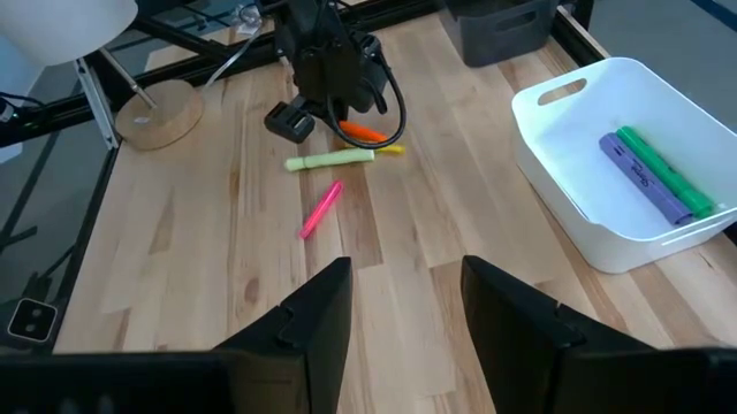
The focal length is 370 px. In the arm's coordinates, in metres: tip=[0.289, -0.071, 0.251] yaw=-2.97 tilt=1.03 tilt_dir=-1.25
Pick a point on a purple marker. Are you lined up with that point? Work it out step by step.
Purple marker: pixel (636, 170)
Where the gripper would land if lowered straight down: (461, 411)
Error right in the image ≈ 0.206 m
Error up in the image ≈ 0.209 m
Image right, in the arm's axes = (cos(yaw), sin(yaw)) = (cos(-2.97), sin(-2.97)) = (-0.985, -0.171)
Image up, in the arm's axes = (-sin(yaw), cos(yaw)) = (0.171, -0.985)
Move = error right × image right + error up × image up = 0.206 × (-0.985, -0.171) + 0.209 × (0.171, -0.985) = (-0.167, -0.241) m
New position = tip + move = (0.289, -0.071) + (-0.167, -0.241) = (0.122, -0.312) m
Distance to move = √((-0.167)² + (-0.241)²) = 0.293 m
Lined up (within 0.02 m)? 0.293 ≥ 0.02, so no
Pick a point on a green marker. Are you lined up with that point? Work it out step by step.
Green marker: pixel (697, 201)
Where the gripper would land if lowered straight down: (461, 411)
Error right in the image ≈ 0.239 m
Error up in the image ≈ 0.163 m
Image right, in the arm's axes = (cos(yaw), sin(yaw)) = (cos(-2.97), sin(-2.97)) = (-0.985, -0.171)
Image up, in the arm's axes = (-sin(yaw), cos(yaw)) = (0.171, -0.985)
Move = error right × image right + error up × image up = 0.239 × (-0.985, -0.171) + 0.163 × (0.171, -0.985) = (-0.208, -0.201) m
New position = tip + move = (0.289, -0.071) + (-0.208, -0.201) = (0.081, -0.272) m
Distance to move = √((-0.208)² + (-0.201)²) = 0.289 m
Lined up (within 0.02 m)? 0.289 ≥ 0.02, so no
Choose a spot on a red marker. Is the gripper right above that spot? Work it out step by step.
Red marker: pixel (334, 191)
Where the gripper would land if lowered straight down: (461, 411)
Error right in the image ≈ -0.123 m
Error up in the image ≈ 0.247 m
Image right, in the arm's axes = (cos(yaw), sin(yaw)) = (cos(-2.97), sin(-2.97)) = (-0.985, -0.171)
Image up, in the arm's axes = (-sin(yaw), cos(yaw)) = (0.171, -0.985)
Move = error right × image right + error up × image up = -0.123 × (-0.985, -0.171) + 0.247 × (0.171, -0.985) = (0.163, -0.222) m
New position = tip + move = (0.289, -0.071) + (0.163, -0.222) = (0.452, -0.293) m
Distance to move = √(0.163² + (-0.222)²) = 0.275 m
Lined up (within 0.02 m)? 0.275 ≥ 0.02, so no
